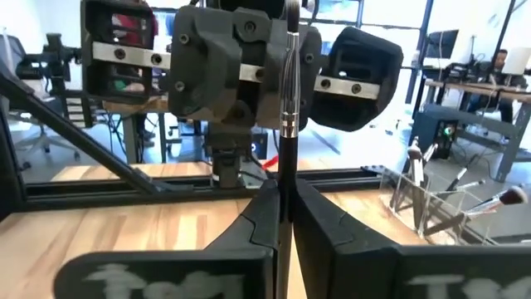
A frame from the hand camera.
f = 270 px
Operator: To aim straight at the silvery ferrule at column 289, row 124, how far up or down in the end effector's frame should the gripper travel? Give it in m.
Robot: Move 0.029 metres up.
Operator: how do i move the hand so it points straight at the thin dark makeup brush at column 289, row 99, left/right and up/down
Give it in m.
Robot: Slide 0.002 metres left and 0.038 metres up.
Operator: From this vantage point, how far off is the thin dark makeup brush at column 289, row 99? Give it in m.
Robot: 0.094 metres or so.
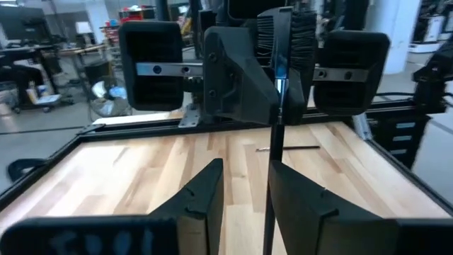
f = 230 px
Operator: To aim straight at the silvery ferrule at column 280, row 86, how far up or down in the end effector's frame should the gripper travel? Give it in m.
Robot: Move 0.037 metres up.
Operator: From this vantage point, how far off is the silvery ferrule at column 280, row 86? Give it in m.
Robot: 0.112 metres or so.
